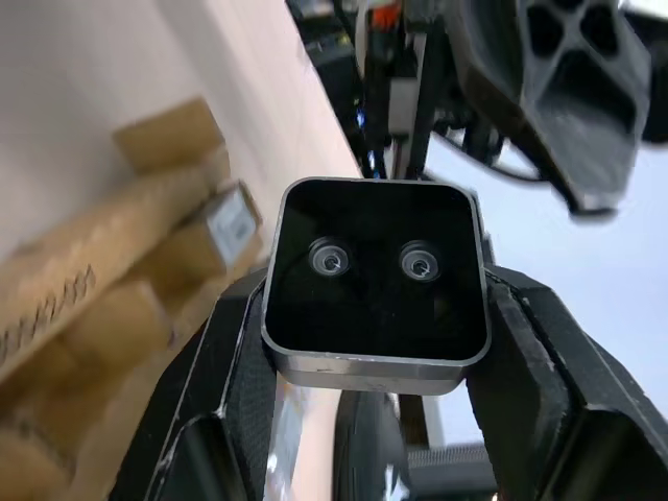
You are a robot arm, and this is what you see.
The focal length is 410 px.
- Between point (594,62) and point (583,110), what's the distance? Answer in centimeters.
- ~1 cm
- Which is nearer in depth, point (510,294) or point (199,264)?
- point (510,294)
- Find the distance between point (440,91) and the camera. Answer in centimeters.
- ~13 cm
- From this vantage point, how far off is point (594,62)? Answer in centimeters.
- ~8 cm
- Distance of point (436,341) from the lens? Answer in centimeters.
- ~8 cm
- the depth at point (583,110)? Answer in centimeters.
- ~8 cm
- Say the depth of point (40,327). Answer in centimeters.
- ~9 cm
